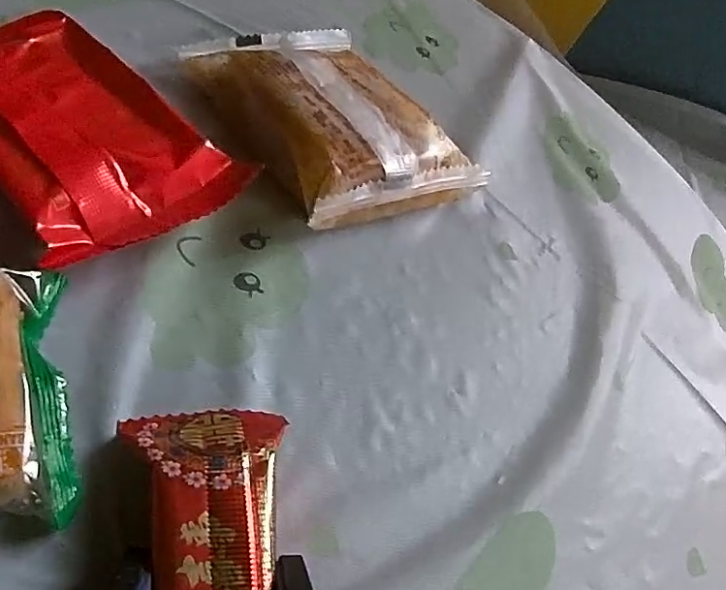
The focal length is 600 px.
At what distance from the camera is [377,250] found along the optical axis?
18.2 cm

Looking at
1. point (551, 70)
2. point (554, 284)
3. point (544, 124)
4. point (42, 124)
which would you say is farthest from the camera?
point (551, 70)

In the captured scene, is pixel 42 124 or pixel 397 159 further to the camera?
pixel 397 159

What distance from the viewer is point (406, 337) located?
0.553ft

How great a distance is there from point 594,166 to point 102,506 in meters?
0.261

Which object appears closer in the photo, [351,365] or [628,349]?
[351,365]

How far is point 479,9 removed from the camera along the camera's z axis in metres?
0.321

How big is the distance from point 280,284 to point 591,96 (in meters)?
0.258

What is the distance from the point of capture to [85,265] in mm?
137

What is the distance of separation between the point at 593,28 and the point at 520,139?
62.3 centimetres

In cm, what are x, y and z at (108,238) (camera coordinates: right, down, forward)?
(-5.9, -1.5, 13.1)

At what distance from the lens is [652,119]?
706mm

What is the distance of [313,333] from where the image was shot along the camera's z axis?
156 millimetres

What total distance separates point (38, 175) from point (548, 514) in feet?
0.543

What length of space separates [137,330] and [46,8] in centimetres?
14.3

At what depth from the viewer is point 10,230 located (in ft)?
0.433

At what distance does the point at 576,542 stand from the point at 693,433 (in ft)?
0.302

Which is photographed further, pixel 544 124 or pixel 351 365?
pixel 544 124

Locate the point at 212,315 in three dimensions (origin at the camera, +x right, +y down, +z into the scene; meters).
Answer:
(-0.037, 0.005, 0.146)

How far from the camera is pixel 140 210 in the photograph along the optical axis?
0.453 ft

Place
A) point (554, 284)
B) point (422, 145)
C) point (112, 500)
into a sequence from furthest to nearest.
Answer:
point (554, 284) → point (422, 145) → point (112, 500)

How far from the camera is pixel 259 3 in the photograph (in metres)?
0.232

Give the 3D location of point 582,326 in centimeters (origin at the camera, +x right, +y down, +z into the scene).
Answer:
(8.1, 0.8, 20.8)
